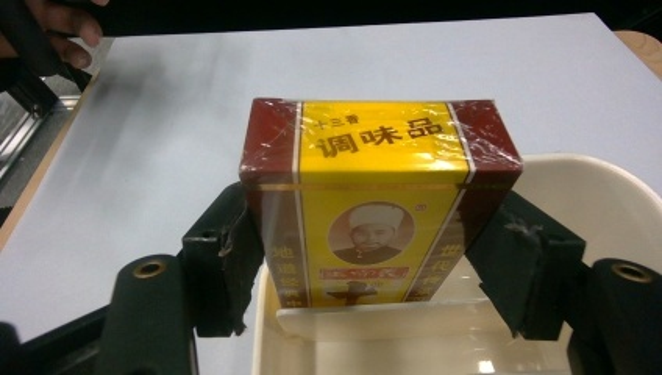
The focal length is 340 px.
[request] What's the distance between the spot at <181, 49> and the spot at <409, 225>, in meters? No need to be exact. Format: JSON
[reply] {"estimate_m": 0.33}
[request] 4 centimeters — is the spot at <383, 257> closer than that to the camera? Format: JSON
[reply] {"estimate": false}
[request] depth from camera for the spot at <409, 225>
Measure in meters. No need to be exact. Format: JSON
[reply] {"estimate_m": 0.08}
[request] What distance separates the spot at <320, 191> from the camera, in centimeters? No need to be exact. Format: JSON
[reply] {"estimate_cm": 7}
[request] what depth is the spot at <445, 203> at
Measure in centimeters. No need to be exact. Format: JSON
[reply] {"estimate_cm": 7}
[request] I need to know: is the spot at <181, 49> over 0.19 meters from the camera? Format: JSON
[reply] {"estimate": true}
